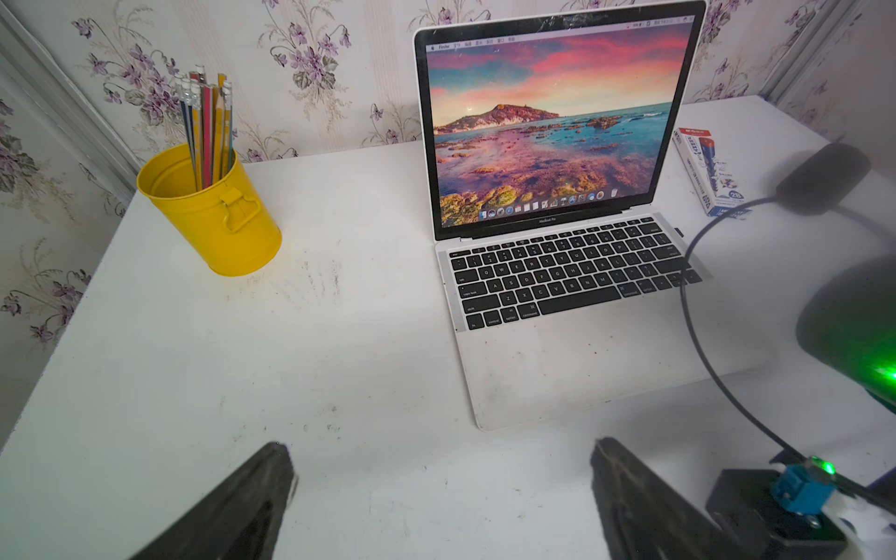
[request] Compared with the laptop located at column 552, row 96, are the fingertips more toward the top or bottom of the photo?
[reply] bottom
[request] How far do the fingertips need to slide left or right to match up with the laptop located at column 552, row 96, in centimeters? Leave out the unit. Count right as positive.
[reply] 11.5
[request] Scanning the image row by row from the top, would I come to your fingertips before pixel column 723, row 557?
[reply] yes
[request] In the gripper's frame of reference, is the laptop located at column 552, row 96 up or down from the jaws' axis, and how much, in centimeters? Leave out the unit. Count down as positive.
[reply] -9.7
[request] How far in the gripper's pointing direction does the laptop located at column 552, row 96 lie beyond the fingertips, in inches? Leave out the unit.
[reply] 12.3
